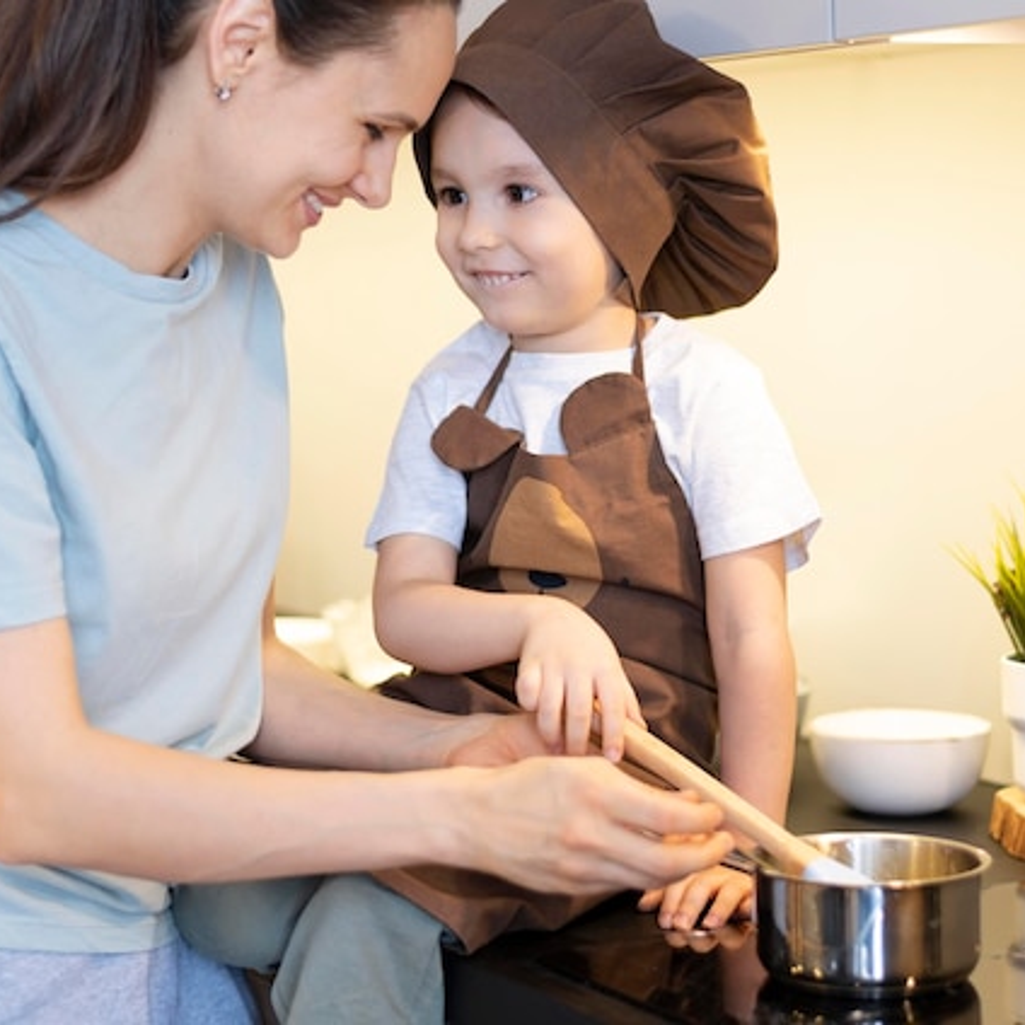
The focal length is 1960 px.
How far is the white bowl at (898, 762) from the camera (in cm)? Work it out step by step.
Edge pixels: (807, 739), (989, 739)
Physical size ≈ 14.1 cm
Apparent size = 989 - 807 = 182 px
Distance = focal length × physical size / apparent size = 1960 × 14.1 / 182 = 151.8 cm
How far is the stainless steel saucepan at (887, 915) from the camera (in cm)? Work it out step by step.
Edge pixels: (755, 915), (980, 915)
Physical size ≈ 12.1 cm
Apparent size = 980 - 755 = 225 px
Distance = focal length × physical size / apparent size = 1960 × 12.1 / 225 = 105.4 cm
